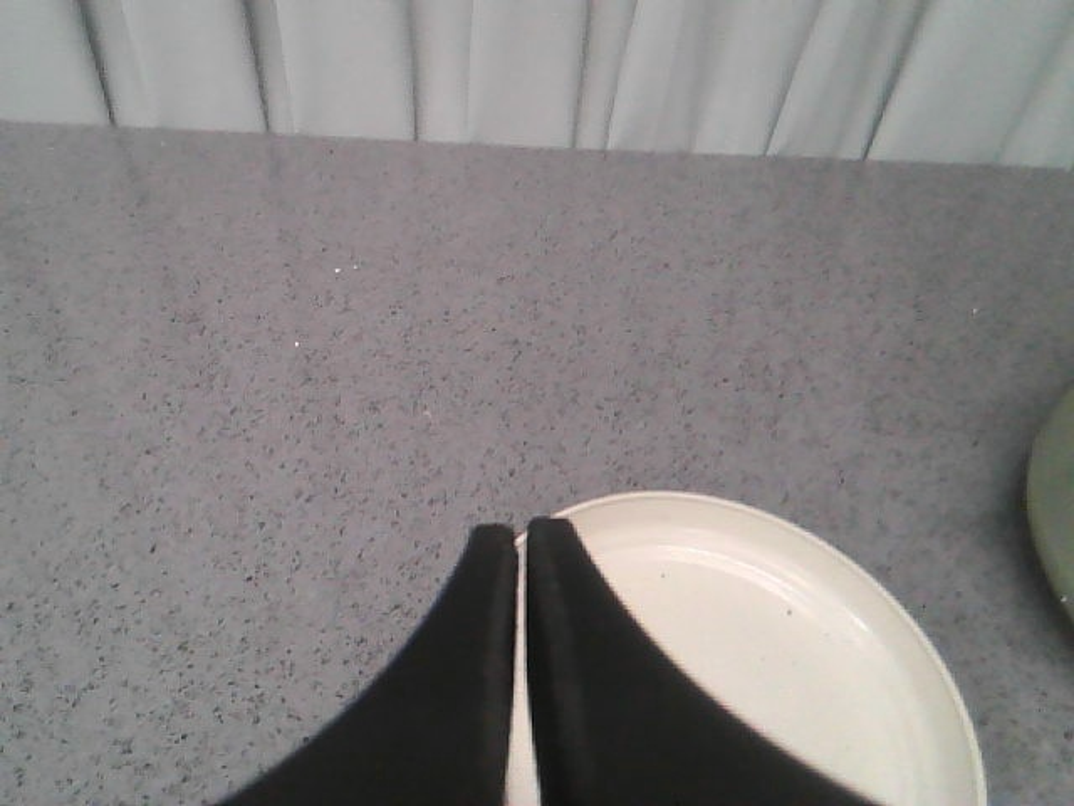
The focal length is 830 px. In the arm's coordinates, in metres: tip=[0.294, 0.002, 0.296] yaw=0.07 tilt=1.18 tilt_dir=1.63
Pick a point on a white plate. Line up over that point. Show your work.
White plate: pixel (784, 630)
Spot straight below the gripper: (507, 727)
Offset right in the image ≈ 0.123 m
Offset up in the image ≈ 0.109 m
Image right, in the arm's axes = (cos(yaw), sin(yaw)) = (cos(0.07), sin(0.07)) = (0.998, 0.070)
Image up, in the arm's axes = (-sin(yaw), cos(yaw)) = (-0.070, 0.998)
Move = offset right × image right + offset up × image up = 0.123 × (0.998, 0.070) + 0.109 × (-0.070, 0.998) = (0.115, 0.117) m
Target = tip + move = (0.294, 0.002) + (0.115, 0.117) = (0.409, 0.119) m
Distance to move = √(0.115² + 0.117²) = 0.164 m
Lined up already (within 0.02 m)? 0.164 ≥ 0.02, so no
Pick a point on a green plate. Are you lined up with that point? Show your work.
Green plate: pixel (1046, 528)
Spot straight below the gripper: (507, 727)
Offset right in the image ≈ 0.237 m
Offset up in the image ≈ 0.143 m
Image right, in the arm's axes = (cos(yaw), sin(yaw)) = (cos(0.07), sin(0.07)) = (0.998, 0.070)
Image up, in the arm's axes = (-sin(yaw), cos(yaw)) = (-0.070, 0.998)
Move = offset right × image right + offset up × image up = 0.237 × (0.998, 0.070) + 0.143 × (-0.070, 0.998) = (0.227, 0.159) m
Target = tip + move = (0.294, 0.002) + (0.227, 0.159) = (0.521, 0.161) m
Distance to move = √(0.227² + 0.159²) = 0.277 m
Lined up (within 0.02 m)? 0.277 ≥ 0.02, so no
